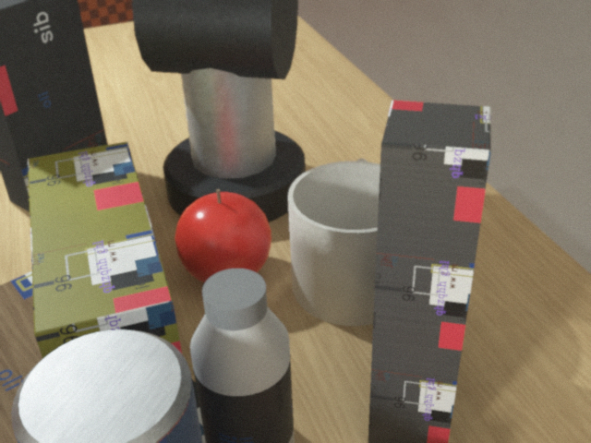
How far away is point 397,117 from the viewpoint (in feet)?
1.00

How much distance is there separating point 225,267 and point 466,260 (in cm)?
20.9

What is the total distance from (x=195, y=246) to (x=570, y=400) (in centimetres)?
25.4

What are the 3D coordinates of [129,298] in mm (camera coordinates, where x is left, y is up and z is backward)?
(94, -44, -405)

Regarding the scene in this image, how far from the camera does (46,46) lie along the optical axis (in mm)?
550

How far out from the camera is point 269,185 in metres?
0.56

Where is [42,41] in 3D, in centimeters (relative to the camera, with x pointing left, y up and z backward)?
(19.5, 13.9, -54.5)

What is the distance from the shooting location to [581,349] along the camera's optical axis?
453mm

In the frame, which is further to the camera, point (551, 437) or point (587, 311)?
point (587, 311)

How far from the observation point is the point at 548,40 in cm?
270.4

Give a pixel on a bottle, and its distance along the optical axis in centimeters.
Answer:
(242, 363), 33.4 centimeters

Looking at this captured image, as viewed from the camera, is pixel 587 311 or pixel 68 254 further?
pixel 587 311

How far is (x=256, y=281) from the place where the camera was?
0.34 metres

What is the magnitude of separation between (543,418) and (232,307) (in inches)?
8.13

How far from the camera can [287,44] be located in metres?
0.53

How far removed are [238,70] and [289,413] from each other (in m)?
0.25

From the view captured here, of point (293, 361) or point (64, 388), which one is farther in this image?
point (293, 361)

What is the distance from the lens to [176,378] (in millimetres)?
297
